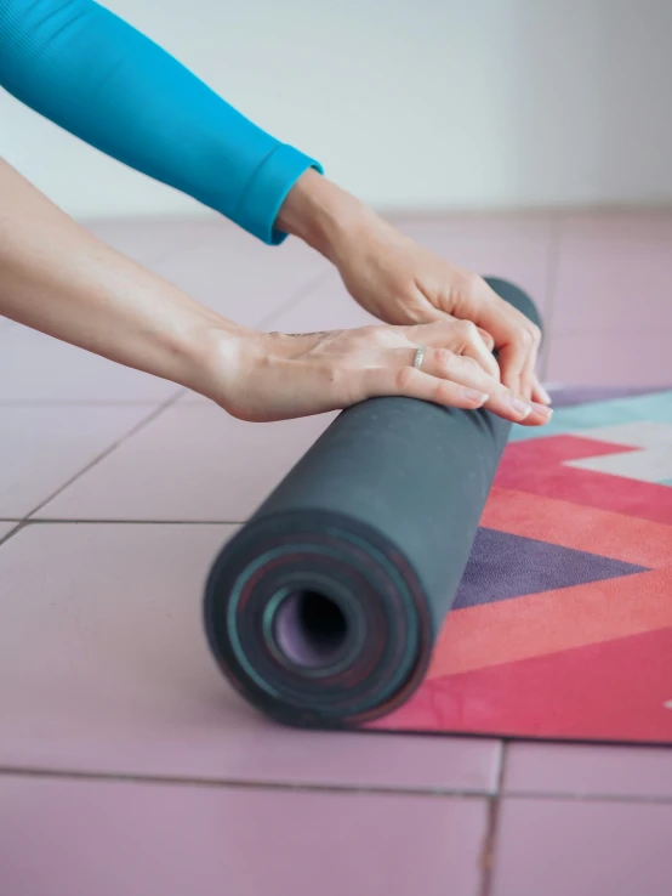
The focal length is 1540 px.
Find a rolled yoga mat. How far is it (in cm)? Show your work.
Location: (354, 560)
Endpoints: (260, 705), (525, 298)
Apparent size = √((525 - 260)² + (705 - 298)²) = 486 px
True size ≈ 27.0 cm
Distance from the camera = focal length · true size / apparent size = 1540 · 27.0 / 486 = 85.6 cm
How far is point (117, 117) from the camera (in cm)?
114.5
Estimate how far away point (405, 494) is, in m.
0.863
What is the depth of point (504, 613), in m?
0.957
